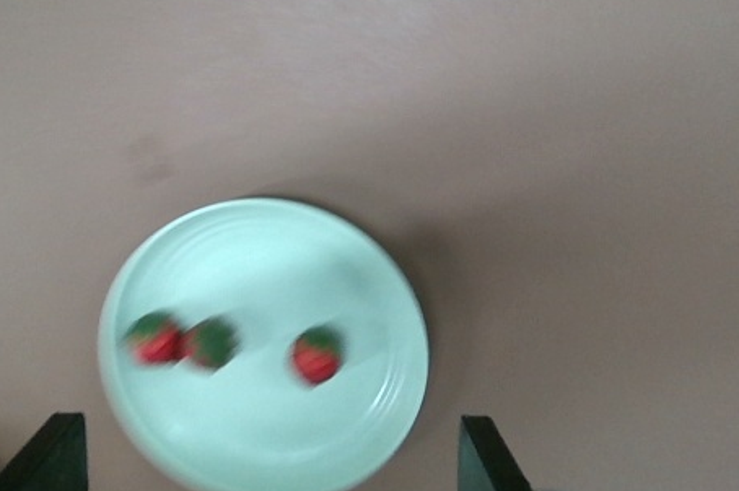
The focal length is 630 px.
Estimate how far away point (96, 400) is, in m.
0.42
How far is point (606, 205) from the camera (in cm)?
36.9
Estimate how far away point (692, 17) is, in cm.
34.7
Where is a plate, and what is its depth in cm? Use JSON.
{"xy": [253, 436], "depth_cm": 40.7}
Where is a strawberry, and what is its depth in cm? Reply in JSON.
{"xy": [318, 347], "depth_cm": 38.0}
